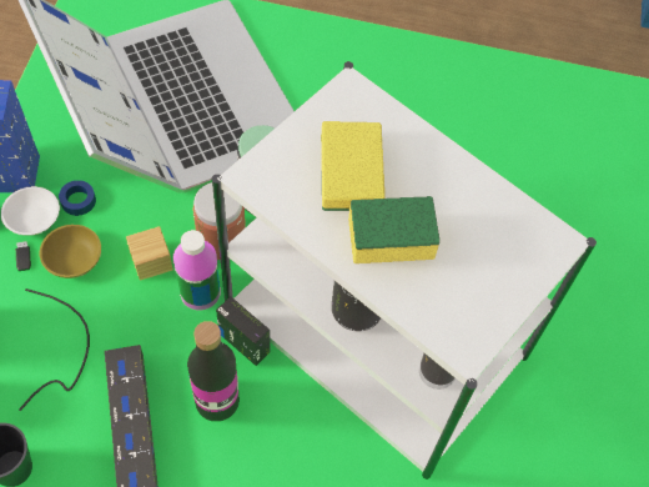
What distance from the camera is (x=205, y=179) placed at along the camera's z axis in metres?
1.494

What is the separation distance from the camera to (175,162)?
150.6 centimetres

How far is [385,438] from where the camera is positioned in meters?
1.318

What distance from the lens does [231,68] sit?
1.600 m

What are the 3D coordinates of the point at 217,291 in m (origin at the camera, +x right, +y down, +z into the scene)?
(-0.152, 0.068, 1.389)

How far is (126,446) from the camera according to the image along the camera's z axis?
1.266m

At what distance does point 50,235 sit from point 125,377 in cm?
25.6

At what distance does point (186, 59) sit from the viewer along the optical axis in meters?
1.603

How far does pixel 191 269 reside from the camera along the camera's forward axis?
1.299 metres

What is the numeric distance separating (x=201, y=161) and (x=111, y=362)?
356 millimetres

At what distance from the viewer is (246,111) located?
1.559 metres

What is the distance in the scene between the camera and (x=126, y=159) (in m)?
1.381

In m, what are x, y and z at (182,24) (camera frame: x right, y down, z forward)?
(-0.239, -0.371, 1.640)

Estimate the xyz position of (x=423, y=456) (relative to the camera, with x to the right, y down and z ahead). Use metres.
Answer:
(0.133, 0.286, 1.294)

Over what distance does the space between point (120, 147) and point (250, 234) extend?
264mm
